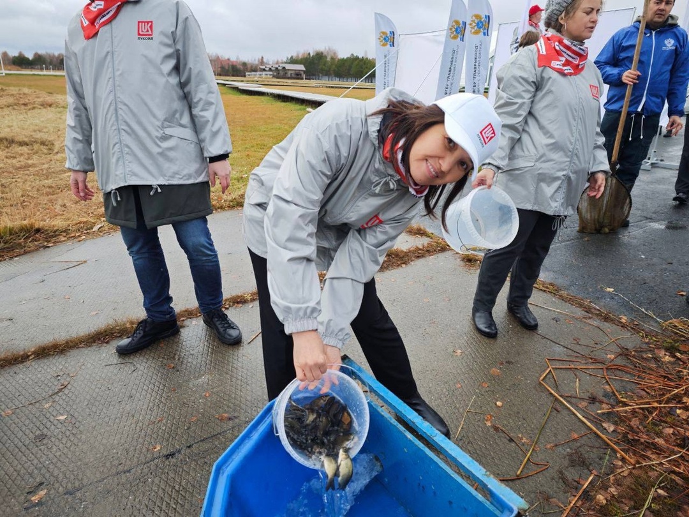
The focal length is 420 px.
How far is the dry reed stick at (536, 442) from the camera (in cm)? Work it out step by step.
Opposite edges: (554, 403), (517, 476)
Real size ≈ 36.2 cm
Apparent size = √((554 − 517)² + (476 − 403)²) = 82 px
Depth = focal length × real size ÷ apparent size = 420 × 36.2 ÷ 82 = 185.4 cm
